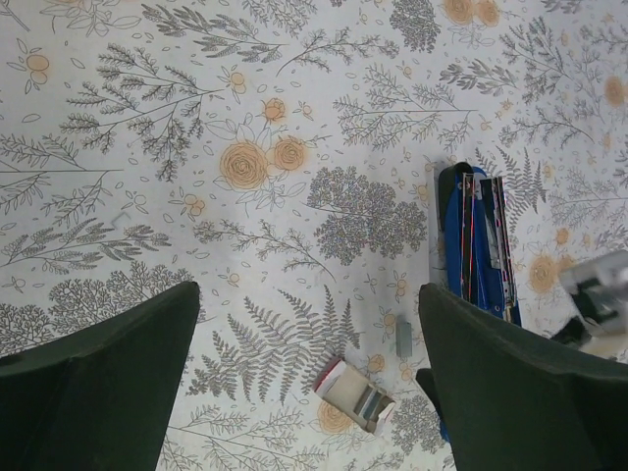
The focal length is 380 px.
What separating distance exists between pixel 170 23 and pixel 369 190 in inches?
8.45

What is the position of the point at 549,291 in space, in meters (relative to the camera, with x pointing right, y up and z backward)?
(0.278, -0.061, -0.451)

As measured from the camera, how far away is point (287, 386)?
33.4 centimetres

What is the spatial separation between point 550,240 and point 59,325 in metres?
0.50

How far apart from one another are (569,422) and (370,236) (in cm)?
30.1

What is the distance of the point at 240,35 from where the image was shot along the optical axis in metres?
0.31

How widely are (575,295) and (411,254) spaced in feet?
0.58

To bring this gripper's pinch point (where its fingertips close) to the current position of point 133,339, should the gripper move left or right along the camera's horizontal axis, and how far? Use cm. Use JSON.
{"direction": "left", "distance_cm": 4.3}

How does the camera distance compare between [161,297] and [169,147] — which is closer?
[161,297]

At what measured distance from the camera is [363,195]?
357mm

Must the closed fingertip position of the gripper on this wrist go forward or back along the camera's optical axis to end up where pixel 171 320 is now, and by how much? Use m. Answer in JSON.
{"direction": "back", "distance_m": 0.028}

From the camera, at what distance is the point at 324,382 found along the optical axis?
1.109 ft

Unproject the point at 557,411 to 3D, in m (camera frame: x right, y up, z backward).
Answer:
(0.042, -0.030, -0.065)

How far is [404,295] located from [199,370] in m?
0.20

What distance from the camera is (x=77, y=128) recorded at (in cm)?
27.2

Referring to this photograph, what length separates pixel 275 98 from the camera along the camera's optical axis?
32.5 centimetres

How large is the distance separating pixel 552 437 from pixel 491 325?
1.34 inches

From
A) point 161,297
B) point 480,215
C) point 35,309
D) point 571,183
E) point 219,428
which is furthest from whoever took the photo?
point 571,183

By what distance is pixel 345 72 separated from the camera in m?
0.35

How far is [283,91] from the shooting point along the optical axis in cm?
32.7

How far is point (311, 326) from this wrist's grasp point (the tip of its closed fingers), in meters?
0.20

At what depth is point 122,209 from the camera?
0.28 metres

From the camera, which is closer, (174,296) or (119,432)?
(119,432)

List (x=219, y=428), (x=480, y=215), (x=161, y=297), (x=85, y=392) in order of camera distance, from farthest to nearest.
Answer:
(x=480, y=215) → (x=219, y=428) → (x=161, y=297) → (x=85, y=392)

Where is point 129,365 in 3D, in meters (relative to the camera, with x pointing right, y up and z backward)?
(-0.046, -0.031, -0.094)

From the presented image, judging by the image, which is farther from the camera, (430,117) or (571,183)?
(571,183)

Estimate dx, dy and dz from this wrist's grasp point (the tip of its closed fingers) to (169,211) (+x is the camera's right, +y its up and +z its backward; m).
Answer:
(-0.110, 0.041, -0.146)
